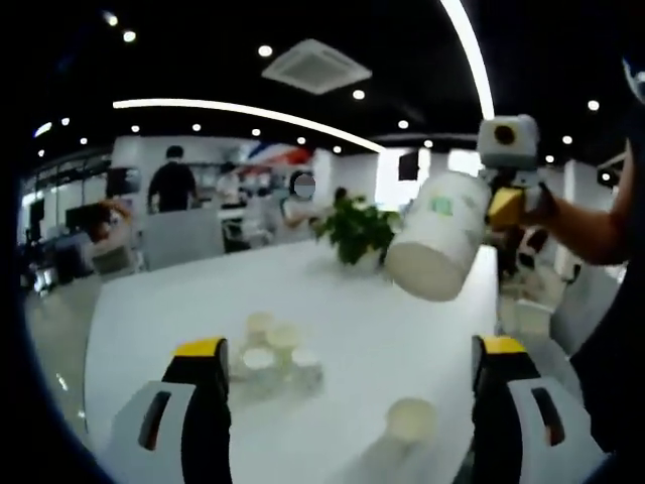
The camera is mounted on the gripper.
### I want the one farther from the camera, the worktop at (181, 303) or the cup at (438, 247).
(1) the worktop
(2) the cup
(1)

### Pick the nearer of the point at (288, 319) and the point at (392, 220).
(1) the point at (392, 220)
(2) the point at (288, 319)
(2)

### Estimate the real-world distance between the point at (229, 303) and the cup at (438, 247).
(1) 40.6 centimetres
(2) 65.5 centimetres
(2)

### Range to the point at (474, 149)?
(1) 398.3 centimetres
(2) 226.5 centimetres
(3) 128.8 centimetres
(1)

### How far into the scene is the point at (365, 233), counting from the camera?
(1) 79.3 centimetres
(2) 145.9 centimetres
(3) 23.5 centimetres
(4) 43.1 centimetres
(1)

### please estimate depth for the point at (438, 81)
(1) 207.5 centimetres
(2) 320.1 centimetres
(1)

